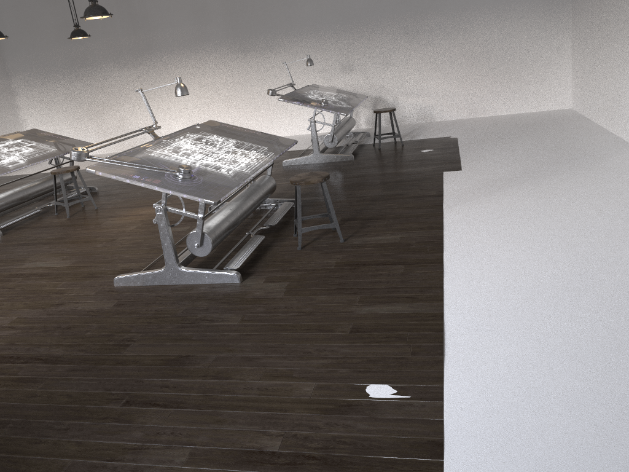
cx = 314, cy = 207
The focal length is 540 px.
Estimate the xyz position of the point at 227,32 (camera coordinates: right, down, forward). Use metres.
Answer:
(-1.54, -3.10, 9.63)

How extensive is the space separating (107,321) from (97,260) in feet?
4.24

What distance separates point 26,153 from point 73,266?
8.85 feet

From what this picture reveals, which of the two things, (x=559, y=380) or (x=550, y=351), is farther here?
(x=550, y=351)

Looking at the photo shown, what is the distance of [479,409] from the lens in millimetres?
2170

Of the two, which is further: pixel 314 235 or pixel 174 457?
pixel 314 235

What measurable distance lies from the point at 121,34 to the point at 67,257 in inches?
261

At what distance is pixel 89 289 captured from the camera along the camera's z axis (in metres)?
3.96

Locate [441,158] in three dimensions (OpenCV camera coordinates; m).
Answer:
(1.53, -0.58, 6.51)

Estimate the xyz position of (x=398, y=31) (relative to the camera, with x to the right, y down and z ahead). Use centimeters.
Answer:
(139, -292, 900)

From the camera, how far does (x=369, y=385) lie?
2417 mm

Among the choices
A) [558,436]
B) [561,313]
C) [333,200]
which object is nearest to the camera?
[558,436]

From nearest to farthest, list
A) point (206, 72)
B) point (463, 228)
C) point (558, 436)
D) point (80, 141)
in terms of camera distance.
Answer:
point (558, 436), point (463, 228), point (80, 141), point (206, 72)

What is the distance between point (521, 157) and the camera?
19.9 feet

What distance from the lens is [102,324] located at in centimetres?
337

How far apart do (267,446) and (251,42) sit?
27.7ft

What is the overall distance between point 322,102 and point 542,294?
4615 millimetres

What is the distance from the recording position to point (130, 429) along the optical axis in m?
2.33

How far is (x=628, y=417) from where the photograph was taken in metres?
2.02

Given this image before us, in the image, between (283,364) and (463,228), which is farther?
(463,228)

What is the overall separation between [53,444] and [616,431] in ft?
7.32

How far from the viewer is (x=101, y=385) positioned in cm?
270

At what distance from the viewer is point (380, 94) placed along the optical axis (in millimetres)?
9375
